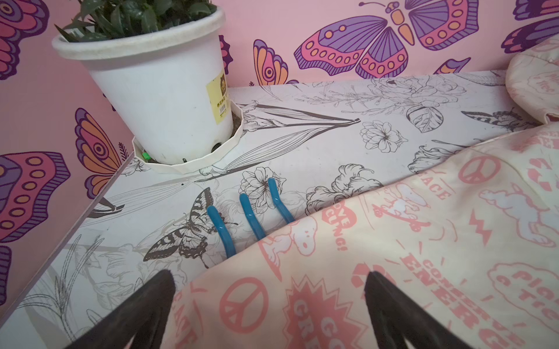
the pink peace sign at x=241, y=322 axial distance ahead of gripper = 0.6 centimetres
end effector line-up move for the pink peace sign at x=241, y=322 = left 1.8 centimetres, then down 4.4 centimetres
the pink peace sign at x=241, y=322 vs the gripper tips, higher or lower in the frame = lower
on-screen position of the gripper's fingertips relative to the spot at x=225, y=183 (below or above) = below
